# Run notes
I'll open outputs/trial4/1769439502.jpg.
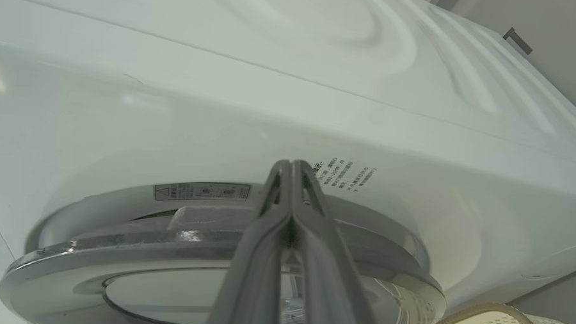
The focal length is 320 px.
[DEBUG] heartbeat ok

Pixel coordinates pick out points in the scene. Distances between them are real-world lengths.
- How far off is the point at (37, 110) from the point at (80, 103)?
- 2.6 centimetres
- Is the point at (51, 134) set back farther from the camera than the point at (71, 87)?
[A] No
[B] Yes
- B
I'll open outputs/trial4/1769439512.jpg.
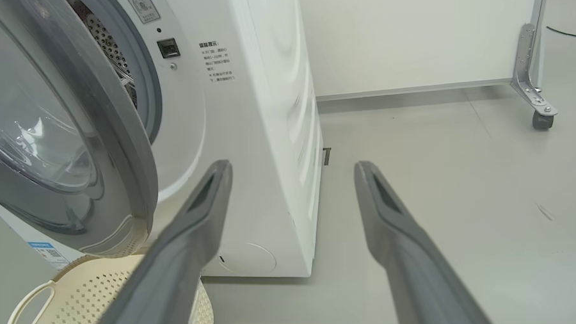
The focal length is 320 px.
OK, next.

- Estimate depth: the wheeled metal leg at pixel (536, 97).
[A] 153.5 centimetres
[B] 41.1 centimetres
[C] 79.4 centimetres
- C
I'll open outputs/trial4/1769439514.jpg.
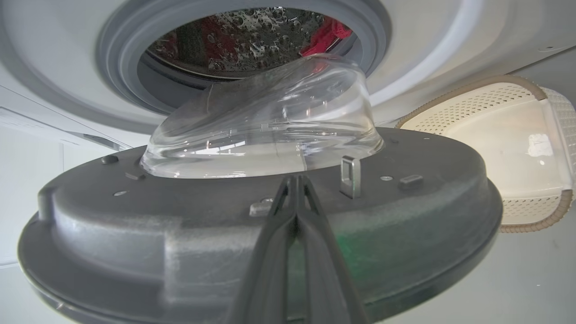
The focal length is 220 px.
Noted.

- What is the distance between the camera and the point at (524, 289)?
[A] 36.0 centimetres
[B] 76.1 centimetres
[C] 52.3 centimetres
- A
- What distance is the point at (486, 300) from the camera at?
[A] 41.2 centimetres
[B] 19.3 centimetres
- A
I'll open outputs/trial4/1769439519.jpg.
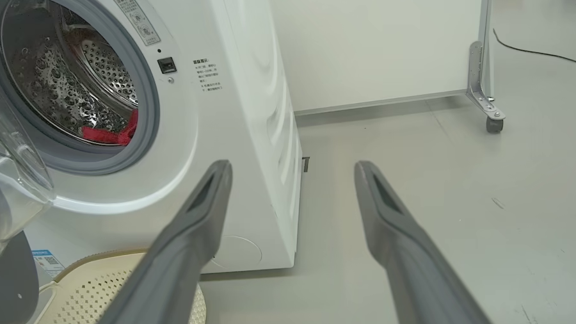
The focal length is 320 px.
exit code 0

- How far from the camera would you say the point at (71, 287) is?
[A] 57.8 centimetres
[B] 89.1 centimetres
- A
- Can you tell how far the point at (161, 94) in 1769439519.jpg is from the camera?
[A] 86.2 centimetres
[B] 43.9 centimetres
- B
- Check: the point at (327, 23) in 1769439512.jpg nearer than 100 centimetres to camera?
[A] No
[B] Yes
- B
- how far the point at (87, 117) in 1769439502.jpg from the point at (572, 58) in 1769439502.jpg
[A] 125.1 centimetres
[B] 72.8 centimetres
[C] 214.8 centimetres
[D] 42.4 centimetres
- B
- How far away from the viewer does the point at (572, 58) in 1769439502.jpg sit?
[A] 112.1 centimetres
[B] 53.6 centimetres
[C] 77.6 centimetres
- B
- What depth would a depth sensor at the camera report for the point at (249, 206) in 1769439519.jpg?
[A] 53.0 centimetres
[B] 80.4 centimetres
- A
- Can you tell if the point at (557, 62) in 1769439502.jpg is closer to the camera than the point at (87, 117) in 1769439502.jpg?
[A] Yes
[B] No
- B
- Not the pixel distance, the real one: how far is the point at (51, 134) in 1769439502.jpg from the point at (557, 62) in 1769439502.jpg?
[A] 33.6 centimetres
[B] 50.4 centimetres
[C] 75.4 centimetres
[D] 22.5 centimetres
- C
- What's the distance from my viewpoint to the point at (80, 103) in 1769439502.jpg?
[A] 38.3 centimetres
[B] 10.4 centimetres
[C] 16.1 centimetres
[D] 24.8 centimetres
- C
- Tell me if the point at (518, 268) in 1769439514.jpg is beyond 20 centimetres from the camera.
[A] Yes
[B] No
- A
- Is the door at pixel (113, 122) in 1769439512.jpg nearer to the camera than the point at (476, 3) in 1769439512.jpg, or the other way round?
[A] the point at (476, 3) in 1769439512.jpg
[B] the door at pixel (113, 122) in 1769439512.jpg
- B
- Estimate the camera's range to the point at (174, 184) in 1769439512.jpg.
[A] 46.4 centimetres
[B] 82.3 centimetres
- A
